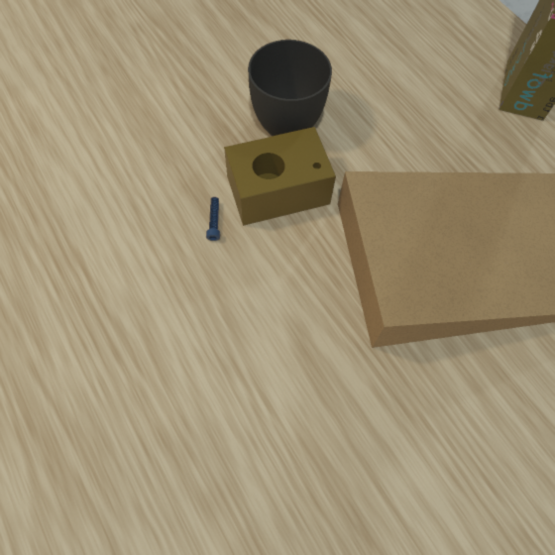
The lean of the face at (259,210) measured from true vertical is 0 degrees.
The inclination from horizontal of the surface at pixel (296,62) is 85 degrees.
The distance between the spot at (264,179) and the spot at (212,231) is 4.7 cm.
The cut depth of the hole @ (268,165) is 2.2 cm.
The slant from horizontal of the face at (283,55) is 88 degrees.
